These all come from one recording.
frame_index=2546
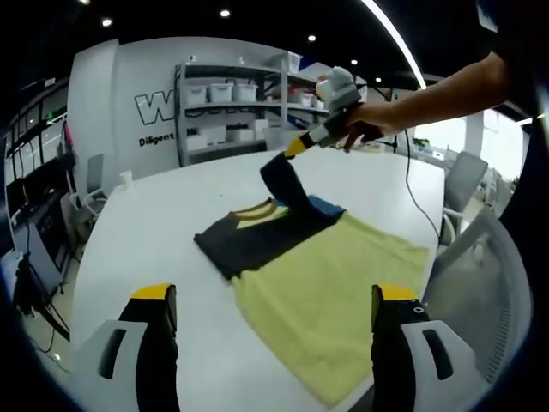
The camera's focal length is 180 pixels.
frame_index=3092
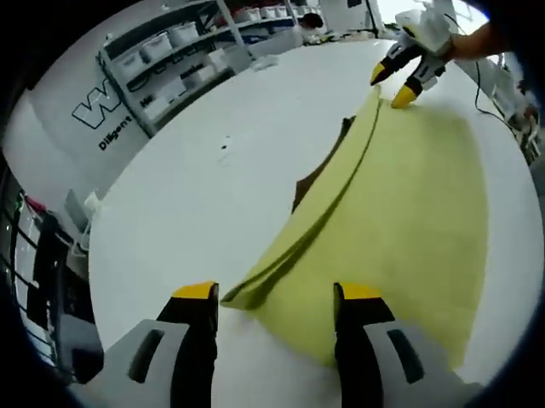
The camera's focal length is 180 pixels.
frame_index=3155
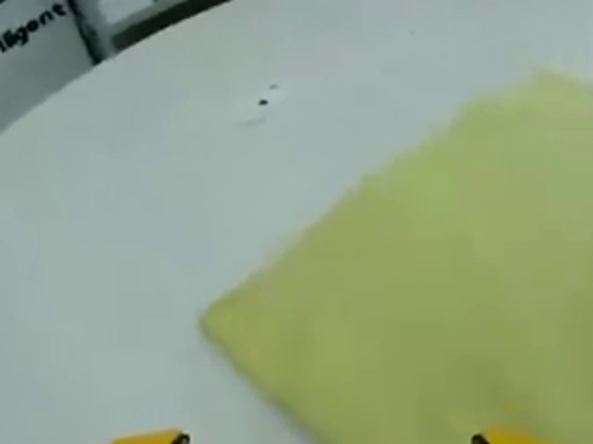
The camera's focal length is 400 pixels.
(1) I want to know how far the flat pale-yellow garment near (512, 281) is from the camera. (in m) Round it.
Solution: ~0.16 meters
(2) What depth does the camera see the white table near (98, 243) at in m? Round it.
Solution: ~0.27 meters
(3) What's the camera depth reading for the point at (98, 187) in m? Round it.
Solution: ~0.33 meters
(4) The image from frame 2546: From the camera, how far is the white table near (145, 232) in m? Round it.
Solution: ~0.37 meters
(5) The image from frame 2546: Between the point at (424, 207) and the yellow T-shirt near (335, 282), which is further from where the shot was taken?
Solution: The point at (424, 207)
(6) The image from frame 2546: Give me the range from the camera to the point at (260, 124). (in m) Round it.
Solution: ~2.46 meters
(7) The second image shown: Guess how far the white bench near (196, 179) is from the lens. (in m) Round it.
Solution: ~0.27 meters
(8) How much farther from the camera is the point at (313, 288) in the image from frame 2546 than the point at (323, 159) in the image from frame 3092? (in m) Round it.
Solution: 0.05 meters
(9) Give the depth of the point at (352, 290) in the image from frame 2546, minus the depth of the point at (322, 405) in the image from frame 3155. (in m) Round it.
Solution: 0.10 meters
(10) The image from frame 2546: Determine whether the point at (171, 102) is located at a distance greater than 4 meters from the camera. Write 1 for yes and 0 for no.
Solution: 0
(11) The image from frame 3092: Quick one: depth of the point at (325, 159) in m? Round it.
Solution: ~0.20 meters
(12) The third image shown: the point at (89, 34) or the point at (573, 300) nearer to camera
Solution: The point at (573, 300)
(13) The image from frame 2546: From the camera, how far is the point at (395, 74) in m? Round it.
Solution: ~3.55 meters
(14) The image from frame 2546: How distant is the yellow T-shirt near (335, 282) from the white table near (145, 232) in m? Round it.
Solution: ~0.45 meters
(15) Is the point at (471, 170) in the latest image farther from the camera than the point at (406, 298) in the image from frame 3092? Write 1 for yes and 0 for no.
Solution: 1
